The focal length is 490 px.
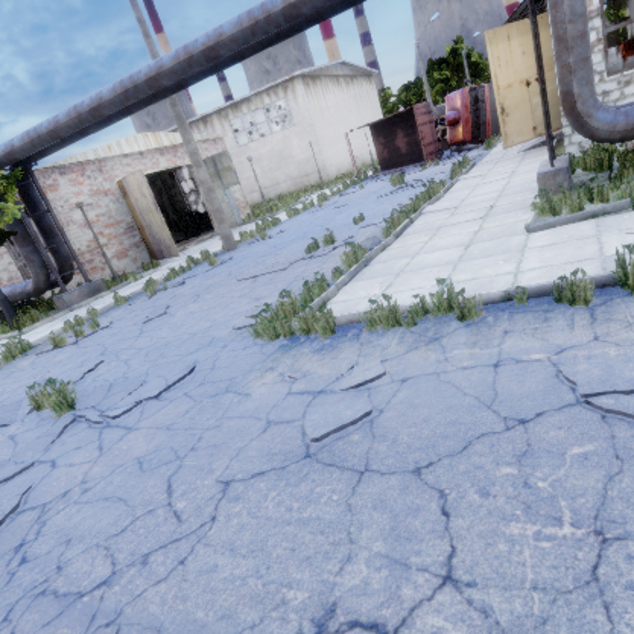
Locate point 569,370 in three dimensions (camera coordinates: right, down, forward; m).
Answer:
(2.01, 0.43, 3.73)

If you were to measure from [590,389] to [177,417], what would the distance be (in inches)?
166

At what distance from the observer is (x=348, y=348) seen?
5.79 m

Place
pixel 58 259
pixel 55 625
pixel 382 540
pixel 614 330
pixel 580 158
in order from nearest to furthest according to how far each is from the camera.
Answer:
pixel 382 540
pixel 55 625
pixel 614 330
pixel 580 158
pixel 58 259

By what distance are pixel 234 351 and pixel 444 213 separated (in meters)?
7.32

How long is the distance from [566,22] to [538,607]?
9.62 meters

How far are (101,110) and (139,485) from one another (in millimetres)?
12219

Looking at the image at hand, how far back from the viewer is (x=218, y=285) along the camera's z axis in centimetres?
1292

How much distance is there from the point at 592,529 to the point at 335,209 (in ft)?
65.7

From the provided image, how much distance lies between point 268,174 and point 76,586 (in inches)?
1584

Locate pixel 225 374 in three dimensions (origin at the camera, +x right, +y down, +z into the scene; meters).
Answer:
(-1.17, 0.77, 6.35)

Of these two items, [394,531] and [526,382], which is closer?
[394,531]

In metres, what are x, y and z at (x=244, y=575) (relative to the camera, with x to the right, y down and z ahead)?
(-0.44, 1.58, 2.89)

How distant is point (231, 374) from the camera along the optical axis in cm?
628

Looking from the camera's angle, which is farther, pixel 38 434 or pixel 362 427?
pixel 38 434

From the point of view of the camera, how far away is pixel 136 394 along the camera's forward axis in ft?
22.1

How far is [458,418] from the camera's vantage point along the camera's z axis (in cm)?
368

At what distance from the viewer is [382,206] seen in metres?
17.4

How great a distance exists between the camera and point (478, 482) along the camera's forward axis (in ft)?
9.68

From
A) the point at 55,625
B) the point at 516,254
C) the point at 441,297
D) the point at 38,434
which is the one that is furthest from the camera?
the point at 516,254

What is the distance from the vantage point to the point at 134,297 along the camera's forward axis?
15.4 metres

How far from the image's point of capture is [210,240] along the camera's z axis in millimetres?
26451

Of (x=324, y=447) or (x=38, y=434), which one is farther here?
(x=38, y=434)
